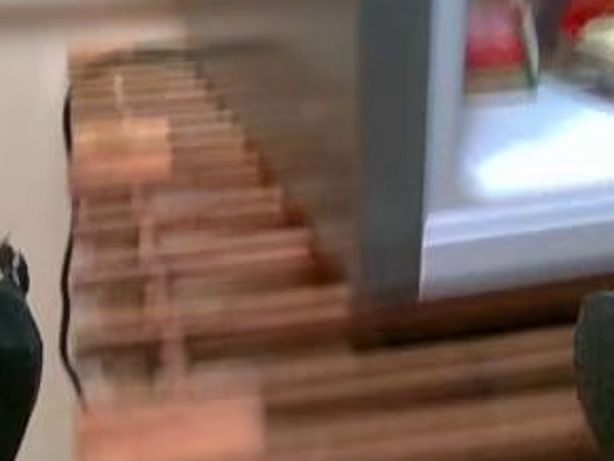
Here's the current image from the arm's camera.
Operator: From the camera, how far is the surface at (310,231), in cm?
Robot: 33.8 cm
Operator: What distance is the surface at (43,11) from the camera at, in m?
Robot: 0.630 m
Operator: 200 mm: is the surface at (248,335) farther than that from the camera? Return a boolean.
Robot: True
